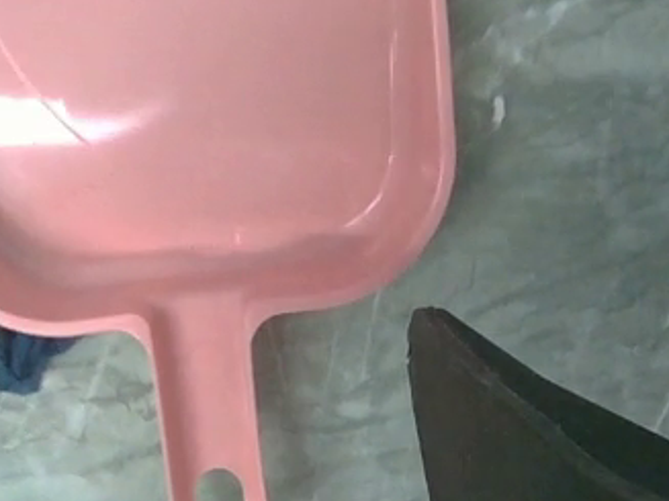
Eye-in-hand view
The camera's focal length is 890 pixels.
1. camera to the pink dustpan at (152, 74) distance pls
23.6 cm
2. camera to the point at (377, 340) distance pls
26.4 cm
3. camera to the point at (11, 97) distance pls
23.0 cm
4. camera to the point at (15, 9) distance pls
22.4 cm
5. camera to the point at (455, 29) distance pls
25.3 cm
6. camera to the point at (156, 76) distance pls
23.6 cm
